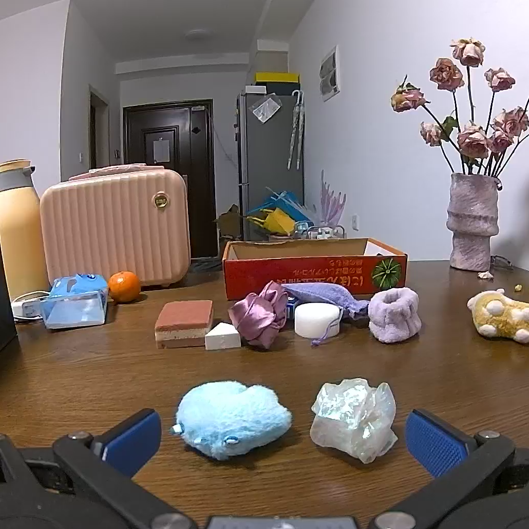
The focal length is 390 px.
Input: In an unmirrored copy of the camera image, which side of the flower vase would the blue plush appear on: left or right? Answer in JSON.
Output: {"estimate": "left"}
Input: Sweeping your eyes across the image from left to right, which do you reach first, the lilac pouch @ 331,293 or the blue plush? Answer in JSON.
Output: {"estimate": "the blue plush"}
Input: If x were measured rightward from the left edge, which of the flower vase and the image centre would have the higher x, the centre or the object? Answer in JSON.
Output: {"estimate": "the object"}
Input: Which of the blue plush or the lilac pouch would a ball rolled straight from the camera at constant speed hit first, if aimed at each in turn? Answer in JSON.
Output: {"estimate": "the blue plush"}
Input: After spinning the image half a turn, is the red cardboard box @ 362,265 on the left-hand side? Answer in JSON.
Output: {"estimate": "yes"}
